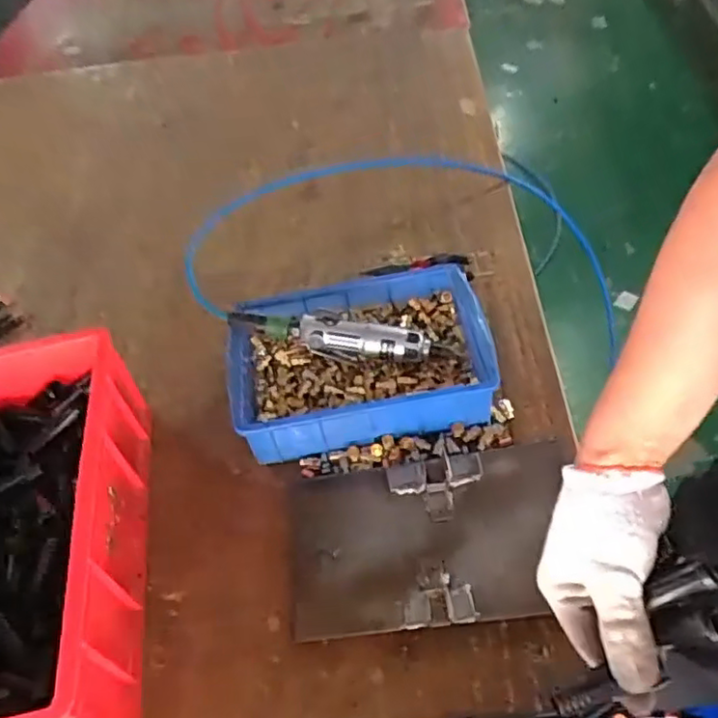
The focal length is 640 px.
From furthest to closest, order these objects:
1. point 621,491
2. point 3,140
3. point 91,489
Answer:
1. point 3,140
2. point 91,489
3. point 621,491

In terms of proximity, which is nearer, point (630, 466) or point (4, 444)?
point (630, 466)

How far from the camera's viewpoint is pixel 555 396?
75.5 cm

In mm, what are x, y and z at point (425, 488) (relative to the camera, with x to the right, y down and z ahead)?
(70, 137, 672)

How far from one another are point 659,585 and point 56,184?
55.68 inches

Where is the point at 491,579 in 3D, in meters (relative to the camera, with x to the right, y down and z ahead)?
(0.126, 0.210, 0.605)

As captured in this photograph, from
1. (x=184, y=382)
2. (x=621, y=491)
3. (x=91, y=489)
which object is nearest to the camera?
(x=621, y=491)

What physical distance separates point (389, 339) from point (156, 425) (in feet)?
1.023

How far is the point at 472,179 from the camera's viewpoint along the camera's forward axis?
1.050m

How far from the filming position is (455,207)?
1004mm

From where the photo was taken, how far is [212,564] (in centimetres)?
66.8

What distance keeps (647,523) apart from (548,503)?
0.800 feet

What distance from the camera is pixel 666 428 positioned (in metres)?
0.427

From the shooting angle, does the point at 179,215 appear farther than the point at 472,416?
Yes

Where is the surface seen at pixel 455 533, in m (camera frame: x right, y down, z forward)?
(0.097, 0.176, 0.643)

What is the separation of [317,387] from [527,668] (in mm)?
370

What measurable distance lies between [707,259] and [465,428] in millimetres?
364

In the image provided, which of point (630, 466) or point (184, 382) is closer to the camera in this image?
point (630, 466)

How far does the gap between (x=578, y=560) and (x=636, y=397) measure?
116 mm

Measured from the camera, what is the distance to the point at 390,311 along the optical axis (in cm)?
80.2

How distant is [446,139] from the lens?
1.293 meters

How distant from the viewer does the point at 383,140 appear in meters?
1.271

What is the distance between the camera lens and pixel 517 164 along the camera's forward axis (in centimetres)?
204.4
